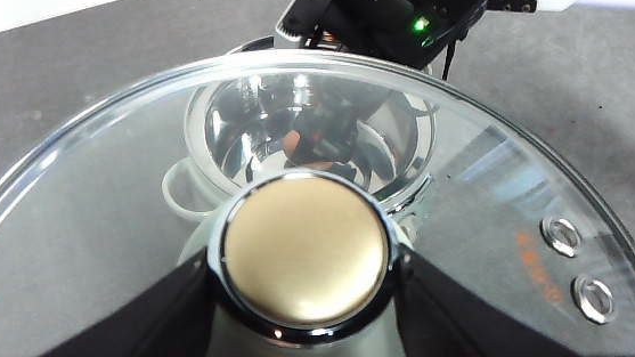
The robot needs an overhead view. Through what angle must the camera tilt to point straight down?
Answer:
37 degrees
